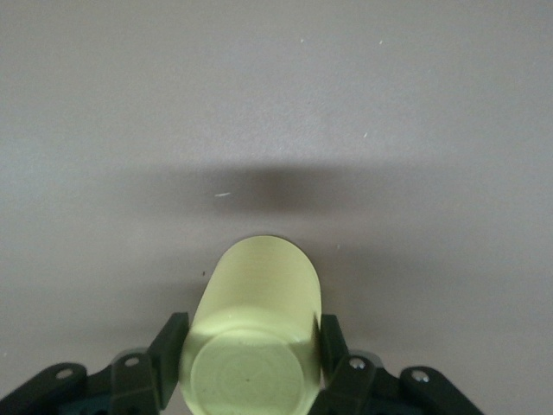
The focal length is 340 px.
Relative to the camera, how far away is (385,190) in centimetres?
20.4

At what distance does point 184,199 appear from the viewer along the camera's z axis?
210 mm

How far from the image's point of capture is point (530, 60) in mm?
193

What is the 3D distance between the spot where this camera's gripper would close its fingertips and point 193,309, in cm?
7.0

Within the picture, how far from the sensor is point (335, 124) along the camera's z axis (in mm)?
201

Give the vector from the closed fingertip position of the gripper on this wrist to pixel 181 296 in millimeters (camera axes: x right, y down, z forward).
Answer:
(-53, -3, 53)

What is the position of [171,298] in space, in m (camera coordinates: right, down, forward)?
(-0.070, 0.058, 0.217)

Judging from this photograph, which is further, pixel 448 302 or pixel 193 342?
pixel 448 302

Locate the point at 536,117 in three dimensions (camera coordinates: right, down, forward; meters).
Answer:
(0.153, -0.054, 0.196)

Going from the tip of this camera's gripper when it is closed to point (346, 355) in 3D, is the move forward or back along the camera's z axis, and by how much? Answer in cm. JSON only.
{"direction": "back", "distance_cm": 4.7}

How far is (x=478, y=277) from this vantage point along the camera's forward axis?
0.208 m

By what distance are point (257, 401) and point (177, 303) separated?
0.105 metres

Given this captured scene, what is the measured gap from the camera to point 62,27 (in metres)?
0.201

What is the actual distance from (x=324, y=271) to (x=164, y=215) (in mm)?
107

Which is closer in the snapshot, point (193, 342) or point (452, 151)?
point (193, 342)

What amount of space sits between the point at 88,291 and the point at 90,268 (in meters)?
0.016

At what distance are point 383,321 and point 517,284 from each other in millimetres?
86

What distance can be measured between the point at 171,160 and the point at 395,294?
164 mm

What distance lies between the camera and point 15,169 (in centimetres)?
21.1

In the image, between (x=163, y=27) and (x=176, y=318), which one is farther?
(x=163, y=27)

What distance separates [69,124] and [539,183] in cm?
29.1

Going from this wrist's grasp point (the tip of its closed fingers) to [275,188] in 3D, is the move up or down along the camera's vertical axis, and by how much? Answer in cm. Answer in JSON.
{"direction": "up", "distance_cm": 7.3}

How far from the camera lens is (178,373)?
0.136 m

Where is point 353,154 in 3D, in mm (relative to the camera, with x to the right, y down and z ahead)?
(46, -33, 203)

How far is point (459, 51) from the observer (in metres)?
0.194
